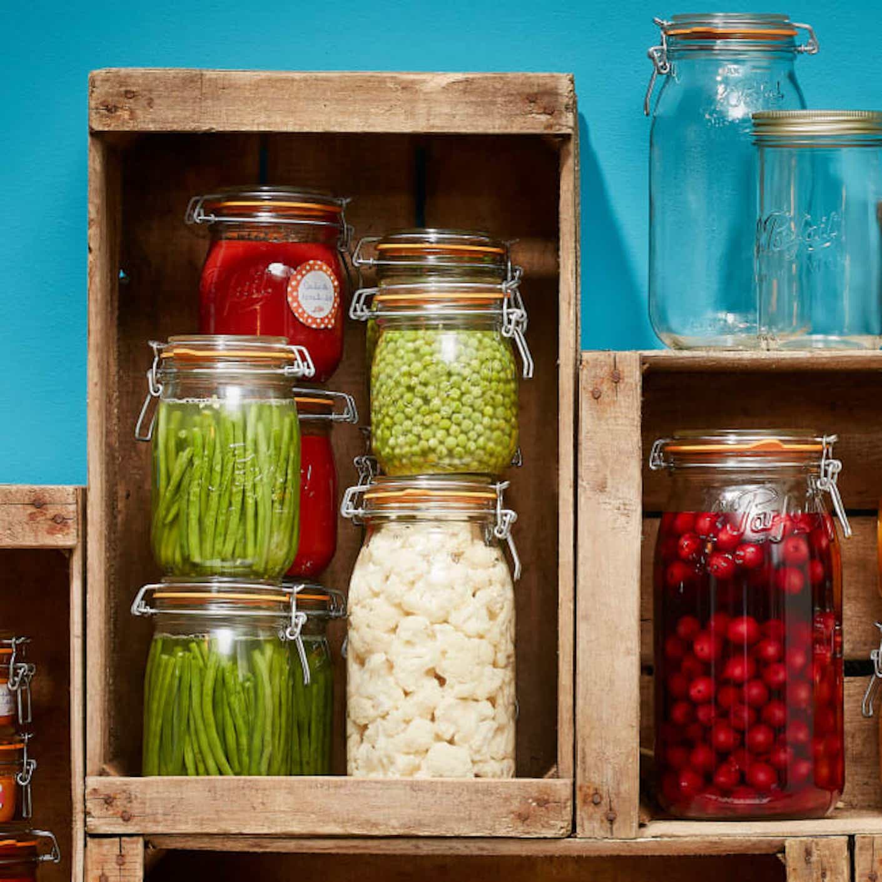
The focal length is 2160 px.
Q: The wooden crate at (155, 297) width?
A) 0.6m B) 0.3m
A: B) 0.3m
Q: Checking: how far is the wooden crate at (155, 297) from the jar of cauliflower at (430, 632)?
A) 0.2m B) 0.1m C) 0.6m D) 0.3m
A: D) 0.3m
Q: From the image, estimate how long the jar of cauliflower at (430, 632) really is.
A) 0.2m B) 0.1m
A: A) 0.2m
Q: Looking at the picture, what's the actual width of the jar of cauliflower at (430, 632) in m?
A: 0.1m
Q: The empty glass jar at (711, 169), length end to end?
A) 0.2m B) 0.4m
A: A) 0.2m
